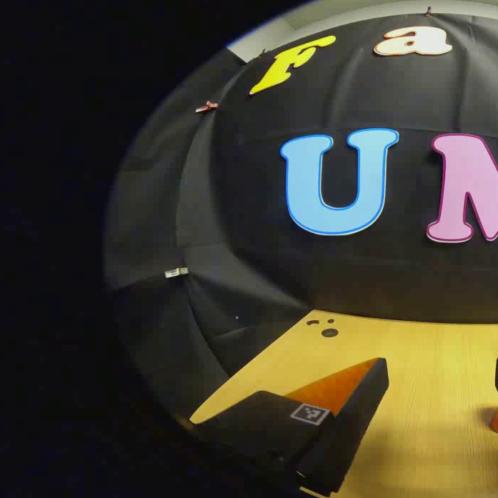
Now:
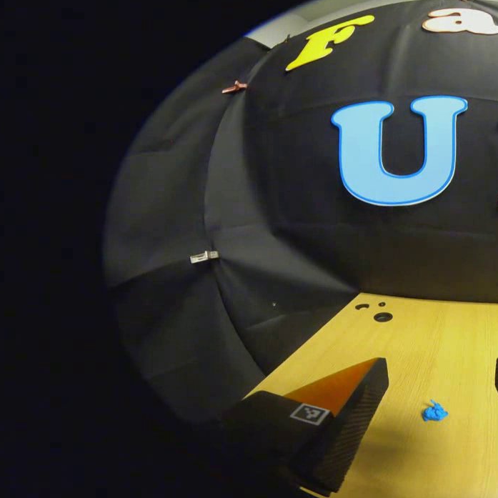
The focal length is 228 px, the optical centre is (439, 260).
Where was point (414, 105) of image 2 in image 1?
[351, 138]
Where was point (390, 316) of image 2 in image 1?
[336, 332]
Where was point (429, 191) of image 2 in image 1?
[362, 223]
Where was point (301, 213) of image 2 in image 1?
[258, 237]
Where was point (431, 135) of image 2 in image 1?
[363, 169]
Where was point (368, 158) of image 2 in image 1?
[309, 190]
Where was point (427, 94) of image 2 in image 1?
[363, 127]
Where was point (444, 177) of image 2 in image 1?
[375, 210]
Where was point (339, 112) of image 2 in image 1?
[286, 144]
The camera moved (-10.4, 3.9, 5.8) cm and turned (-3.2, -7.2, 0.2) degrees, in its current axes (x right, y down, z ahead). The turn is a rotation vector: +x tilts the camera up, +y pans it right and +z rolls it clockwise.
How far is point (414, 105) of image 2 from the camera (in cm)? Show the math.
Same point in image 1: (351, 138)
Lens distortion: too large to triangulate
Estimated depth ≈ 41.9 cm
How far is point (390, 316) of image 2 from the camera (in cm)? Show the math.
Same point in image 1: (336, 332)
Lens distortion: too large to triangulate
Estimated depth ≈ 57.2 cm
